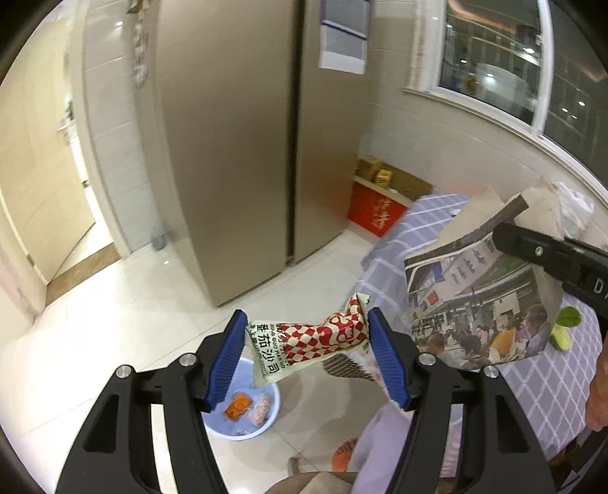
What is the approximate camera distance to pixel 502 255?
0.365 ft

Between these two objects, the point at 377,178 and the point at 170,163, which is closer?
the point at 170,163

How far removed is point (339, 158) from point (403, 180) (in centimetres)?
56.0

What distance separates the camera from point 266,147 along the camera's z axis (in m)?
0.712

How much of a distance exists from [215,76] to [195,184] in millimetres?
323

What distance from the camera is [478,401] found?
50mm

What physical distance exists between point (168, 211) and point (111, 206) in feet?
1.875

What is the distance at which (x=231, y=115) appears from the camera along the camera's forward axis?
56.1 centimetres

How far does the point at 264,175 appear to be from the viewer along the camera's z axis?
0.775 metres

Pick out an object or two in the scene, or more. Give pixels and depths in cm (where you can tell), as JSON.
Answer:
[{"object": "red box", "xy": [374, 212], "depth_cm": 136.7}, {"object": "light blue basin", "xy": [262, 422]}, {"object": "bag", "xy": [478, 300], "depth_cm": 12.0}, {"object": "red-and-white checked ketchup packet", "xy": [315, 344], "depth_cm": 10.8}, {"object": "large beige fridge", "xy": [236, 151], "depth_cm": 64.4}]

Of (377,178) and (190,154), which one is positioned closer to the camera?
(190,154)

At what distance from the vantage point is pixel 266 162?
2.445ft

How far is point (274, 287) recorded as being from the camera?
1110 millimetres

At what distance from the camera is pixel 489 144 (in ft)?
2.762

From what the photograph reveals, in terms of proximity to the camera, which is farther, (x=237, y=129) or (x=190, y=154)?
(x=237, y=129)

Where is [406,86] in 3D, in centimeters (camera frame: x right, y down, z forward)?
(58.3, -97.9, 101.3)

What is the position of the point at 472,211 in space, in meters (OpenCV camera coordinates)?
(0.124, -0.031, 0.141)

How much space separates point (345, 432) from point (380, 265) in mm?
693
